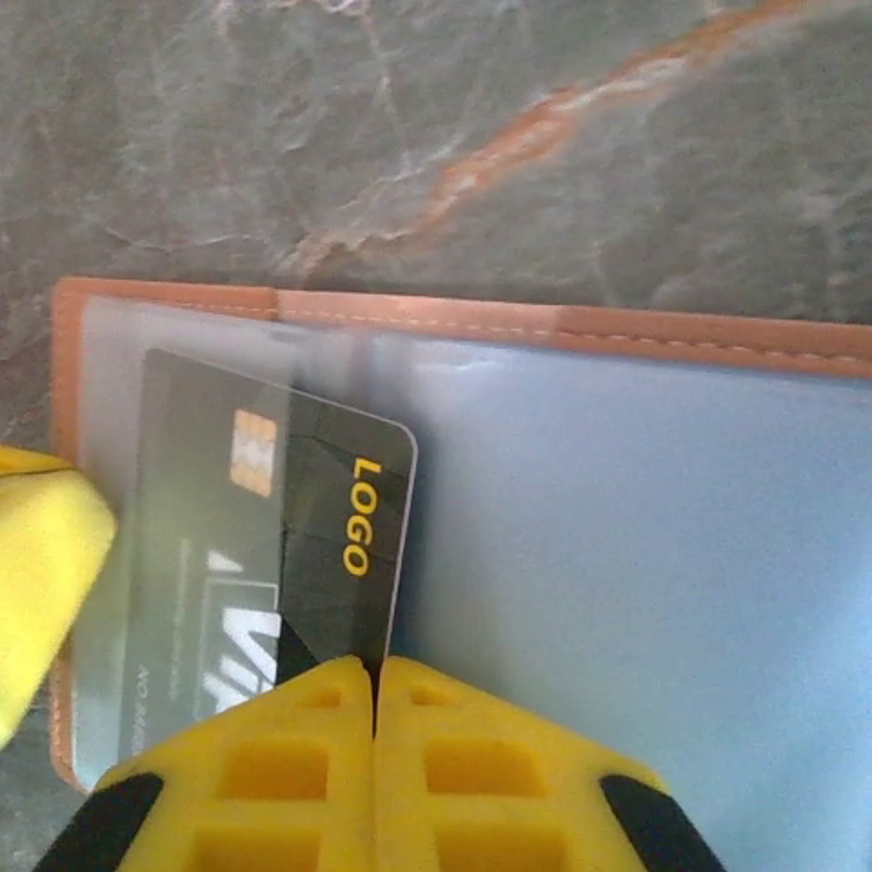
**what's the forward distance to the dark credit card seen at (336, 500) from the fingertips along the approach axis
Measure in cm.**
Roughly 1.2 centimetres.

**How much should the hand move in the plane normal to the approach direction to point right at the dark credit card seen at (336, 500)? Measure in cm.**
Left: 0.6 centimetres, up: 2.3 centimetres.

